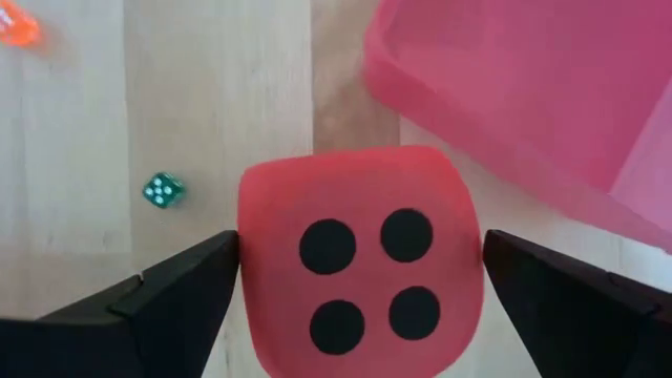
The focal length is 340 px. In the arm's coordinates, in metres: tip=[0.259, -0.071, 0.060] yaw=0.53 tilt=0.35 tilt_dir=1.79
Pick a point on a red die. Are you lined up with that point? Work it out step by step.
Red die: pixel (359, 255)
Where the gripper would land: (367, 246)
Error right in the image ≈ -0.004 m
Error up in the image ≈ -0.001 m
Image right, in the arm's axes = (cos(yaw), sin(yaw)) = (cos(0.53), sin(0.53)) = (0.863, 0.506)
Image up, in the arm's axes = (-sin(yaw), cos(yaw)) = (-0.506, 0.863)
Move = error right × image right + error up × image up = -0.004 × (0.863, 0.506) + (-0.001) × (-0.506, 0.863) = (-0.003, -0.003) m
New position = tip + move = (0.259, -0.071) + (-0.003, -0.003) = (0.256, -0.074) m
Length of the move = √((-0.003)² + (-0.003)²) = 0.004 m
Lined up (within 0.02 m)? 0.004 < 0.02, so yes
